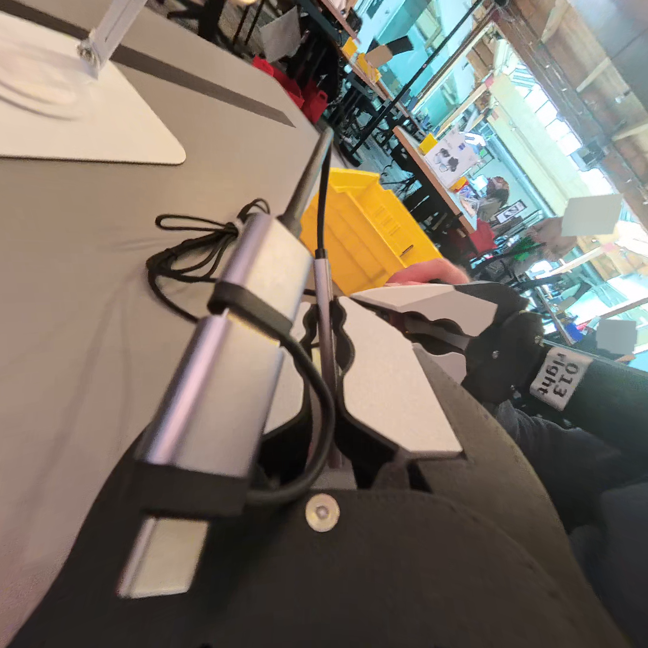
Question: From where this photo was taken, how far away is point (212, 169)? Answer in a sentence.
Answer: The camera is 353 mm from point (212, 169).

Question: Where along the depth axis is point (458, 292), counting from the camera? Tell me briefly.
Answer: 167 mm, roughly.

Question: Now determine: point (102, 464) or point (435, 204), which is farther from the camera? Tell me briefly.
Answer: Probably point (435, 204).

